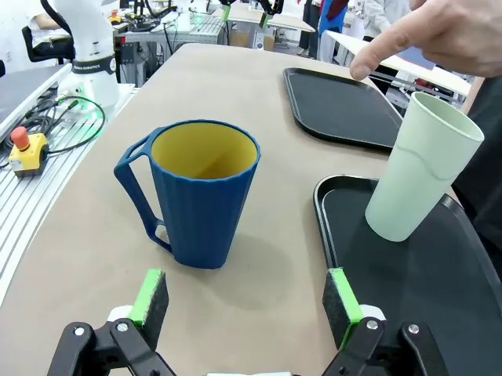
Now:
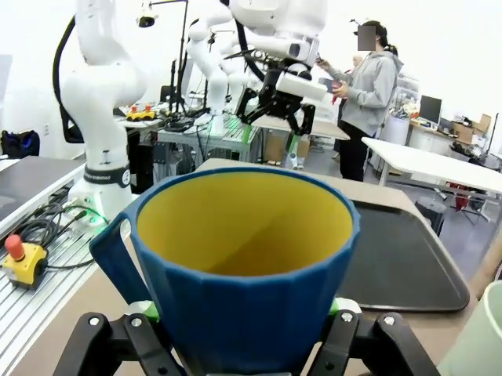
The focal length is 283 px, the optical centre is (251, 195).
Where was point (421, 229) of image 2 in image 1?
[378, 98]
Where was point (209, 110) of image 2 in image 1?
[175, 8]
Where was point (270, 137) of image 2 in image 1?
[234, 34]
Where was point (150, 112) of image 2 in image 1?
[116, 17]
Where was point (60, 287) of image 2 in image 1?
[64, 166]
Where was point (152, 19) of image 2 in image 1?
out of view
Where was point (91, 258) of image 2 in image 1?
[88, 137]
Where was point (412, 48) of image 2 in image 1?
out of view
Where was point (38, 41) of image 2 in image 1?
out of view
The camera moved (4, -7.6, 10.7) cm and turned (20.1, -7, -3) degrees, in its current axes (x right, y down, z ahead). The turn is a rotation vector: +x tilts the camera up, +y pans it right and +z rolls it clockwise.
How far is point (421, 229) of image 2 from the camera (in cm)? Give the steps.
Same point in image 1: (378, 98)
Lens distortion: too large to triangulate
Depth by eye ≈ 55.0 cm
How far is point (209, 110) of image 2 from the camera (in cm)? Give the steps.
Same point in image 1: (175, 8)
Lens distortion: too large to triangulate
Depth by eye ≈ 168.1 cm
